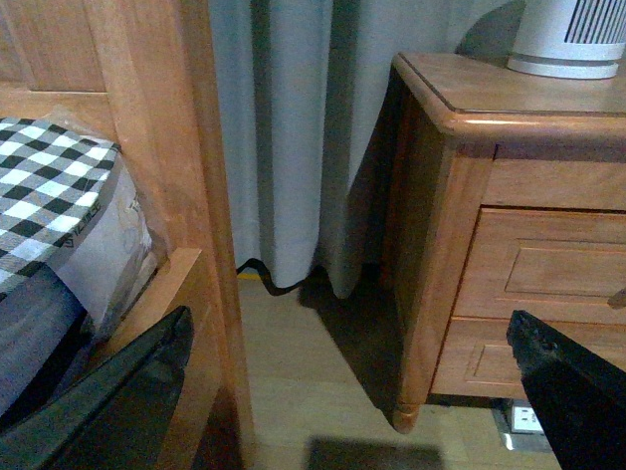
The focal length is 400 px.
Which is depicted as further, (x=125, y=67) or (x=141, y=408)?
(x=125, y=67)

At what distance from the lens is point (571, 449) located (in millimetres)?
79

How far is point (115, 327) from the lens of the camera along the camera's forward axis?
0.804 feet

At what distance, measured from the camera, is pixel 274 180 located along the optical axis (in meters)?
0.766

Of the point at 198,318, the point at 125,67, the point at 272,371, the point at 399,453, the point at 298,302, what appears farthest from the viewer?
the point at 298,302

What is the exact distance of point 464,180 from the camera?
37.2 cm

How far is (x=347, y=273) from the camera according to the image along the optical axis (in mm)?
850

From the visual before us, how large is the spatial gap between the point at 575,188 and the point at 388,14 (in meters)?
0.384

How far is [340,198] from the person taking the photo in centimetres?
76.1

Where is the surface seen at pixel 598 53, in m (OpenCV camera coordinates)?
(0.342, -0.217, 0.474)

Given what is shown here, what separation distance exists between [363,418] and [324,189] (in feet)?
1.408

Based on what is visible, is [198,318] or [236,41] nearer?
[198,318]

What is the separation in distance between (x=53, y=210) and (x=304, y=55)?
0.520 meters

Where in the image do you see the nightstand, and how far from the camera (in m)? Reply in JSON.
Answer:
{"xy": [463, 107], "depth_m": 0.340}

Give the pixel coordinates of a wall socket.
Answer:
[527,419]

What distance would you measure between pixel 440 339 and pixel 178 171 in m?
0.364

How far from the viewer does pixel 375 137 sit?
0.696 m

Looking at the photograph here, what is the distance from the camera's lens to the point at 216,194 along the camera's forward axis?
1.098 feet

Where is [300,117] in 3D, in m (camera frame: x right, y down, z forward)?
(-0.022, -0.204, 0.691)
